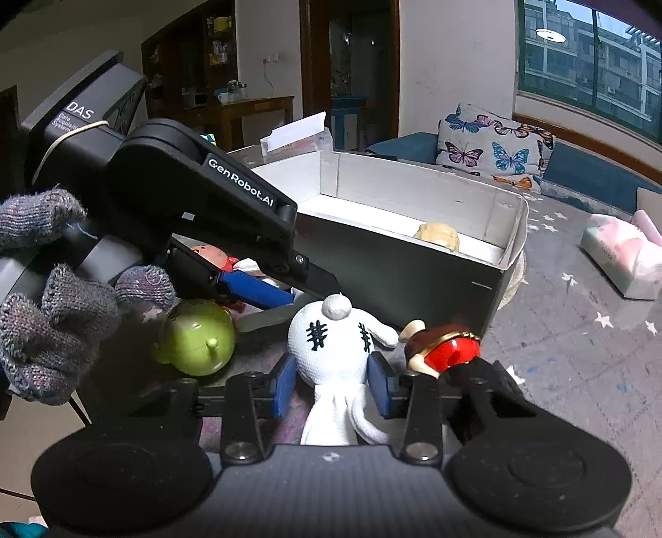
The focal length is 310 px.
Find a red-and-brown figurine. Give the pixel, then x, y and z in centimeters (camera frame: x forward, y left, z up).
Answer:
(447, 348), at (14.5, -5.9, -3.1)

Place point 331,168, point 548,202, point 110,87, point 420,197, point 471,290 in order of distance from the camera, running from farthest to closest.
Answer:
point 548,202 > point 331,168 > point 420,197 > point 471,290 > point 110,87

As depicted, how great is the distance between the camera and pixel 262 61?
2.234 m

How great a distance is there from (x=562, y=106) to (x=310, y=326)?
2605 mm

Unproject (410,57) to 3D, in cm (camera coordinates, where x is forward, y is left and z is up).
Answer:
(162.5, -55.2, 156.3)

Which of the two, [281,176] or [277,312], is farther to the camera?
[281,176]

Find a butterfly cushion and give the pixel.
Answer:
(497, 153)

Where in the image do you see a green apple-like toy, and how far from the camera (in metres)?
[199,339], 0.173 metres

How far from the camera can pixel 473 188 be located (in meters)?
0.309

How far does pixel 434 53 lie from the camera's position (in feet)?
4.997

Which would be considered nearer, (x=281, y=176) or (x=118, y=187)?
(x=118, y=187)

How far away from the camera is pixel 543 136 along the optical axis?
122.5 cm

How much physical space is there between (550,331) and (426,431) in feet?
0.740

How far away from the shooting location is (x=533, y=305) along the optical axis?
24.0cm

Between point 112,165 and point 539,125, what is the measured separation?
93.47 inches

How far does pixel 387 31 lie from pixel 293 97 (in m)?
1.888

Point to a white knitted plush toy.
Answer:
(331, 348)

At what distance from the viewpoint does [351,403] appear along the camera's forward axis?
0.427 ft

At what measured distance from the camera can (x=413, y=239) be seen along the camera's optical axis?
0.606ft

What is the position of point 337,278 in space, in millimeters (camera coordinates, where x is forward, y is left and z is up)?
(235, -6, 6)

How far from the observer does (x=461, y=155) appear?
4.742ft

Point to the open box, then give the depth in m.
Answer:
(393,265), 0.199 m

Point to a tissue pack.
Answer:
(621, 257)
